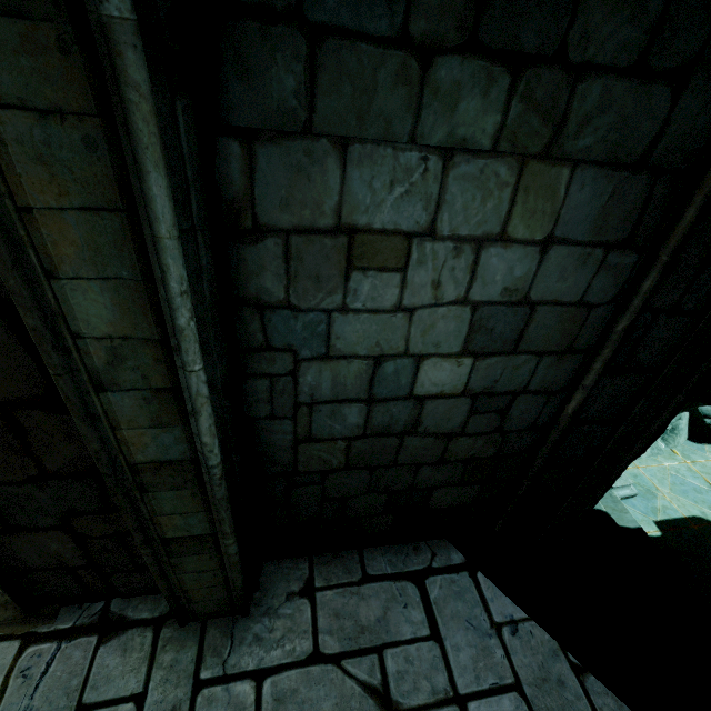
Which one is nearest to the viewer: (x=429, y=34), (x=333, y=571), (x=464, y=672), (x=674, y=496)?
(x=429, y=34)

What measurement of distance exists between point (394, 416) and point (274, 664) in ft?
6.57

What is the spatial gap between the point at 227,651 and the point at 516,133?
141 inches

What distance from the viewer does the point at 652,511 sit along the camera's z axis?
22.1 feet

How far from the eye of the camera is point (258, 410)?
2.04 meters

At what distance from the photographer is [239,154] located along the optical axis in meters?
1.32

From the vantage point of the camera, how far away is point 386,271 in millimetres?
1675

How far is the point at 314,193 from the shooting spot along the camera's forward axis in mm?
1429

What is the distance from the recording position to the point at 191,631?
8.64ft

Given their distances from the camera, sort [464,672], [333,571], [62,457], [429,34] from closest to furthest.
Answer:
[429,34]
[62,457]
[464,672]
[333,571]

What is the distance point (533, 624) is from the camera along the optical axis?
2.87m

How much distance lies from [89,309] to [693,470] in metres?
10.8

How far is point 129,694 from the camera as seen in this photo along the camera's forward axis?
234cm

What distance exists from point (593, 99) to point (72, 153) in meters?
1.82

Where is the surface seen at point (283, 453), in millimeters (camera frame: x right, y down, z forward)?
(-464, 637, 2303)

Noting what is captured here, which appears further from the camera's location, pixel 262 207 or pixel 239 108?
pixel 262 207

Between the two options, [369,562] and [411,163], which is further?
[369,562]

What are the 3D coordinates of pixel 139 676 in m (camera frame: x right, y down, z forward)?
(-1.46, 2.17, 2.41)

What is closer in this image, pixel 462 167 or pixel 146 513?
pixel 462 167

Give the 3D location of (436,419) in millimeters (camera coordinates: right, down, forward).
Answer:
(533, 423, 2352)

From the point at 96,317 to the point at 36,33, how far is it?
0.73 metres

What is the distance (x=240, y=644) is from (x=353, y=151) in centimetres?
326

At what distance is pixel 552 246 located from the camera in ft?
5.76
